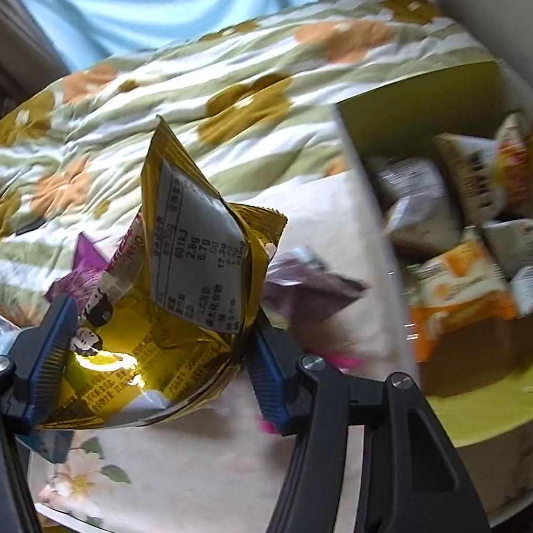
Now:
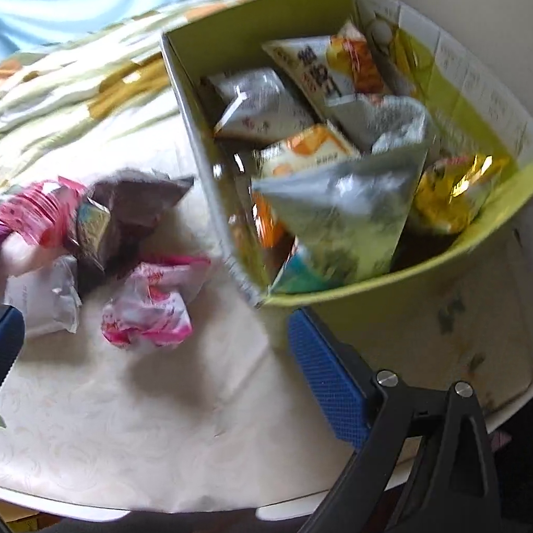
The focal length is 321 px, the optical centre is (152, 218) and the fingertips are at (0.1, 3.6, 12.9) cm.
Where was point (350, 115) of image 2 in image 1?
[501, 237]
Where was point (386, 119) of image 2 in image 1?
[530, 250]
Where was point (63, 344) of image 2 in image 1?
[206, 419]
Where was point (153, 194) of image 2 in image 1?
[326, 301]
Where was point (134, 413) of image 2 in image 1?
[268, 483]
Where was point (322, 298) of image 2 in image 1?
[473, 441]
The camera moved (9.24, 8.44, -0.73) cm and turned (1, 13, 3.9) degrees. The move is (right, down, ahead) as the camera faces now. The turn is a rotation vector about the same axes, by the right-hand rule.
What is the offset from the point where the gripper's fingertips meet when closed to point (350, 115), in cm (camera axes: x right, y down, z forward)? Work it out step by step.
In image 1: (501, 237)
Lens distortion: too large to triangulate
Estimated depth ~ 23.9 cm
Right of the camera ~ 17.8 cm
Down from the camera ~ -9.4 cm
From the fingertips = (right, down, depth) - fingertips = (17.8, -9.4, 23.9) - (0.1, 3.6, 12.9) = (17.7, -13.0, 11.0) cm
Would closing now pinch that exact spot? no
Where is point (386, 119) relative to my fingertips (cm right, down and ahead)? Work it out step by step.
In image 1: (530, 250)
Lens distortion: too large to triangulate
Estimated depth ~ 21.0 cm
Right of the camera ~ 19.9 cm
Down from the camera ~ -8.4 cm
From the fingertips = (right, down, depth) - fingertips = (19.9, -8.4, 21.0) - (0.1, 3.6, 12.9) = (19.8, -12.0, 8.1) cm
Would closing now pinch that exact spot? no
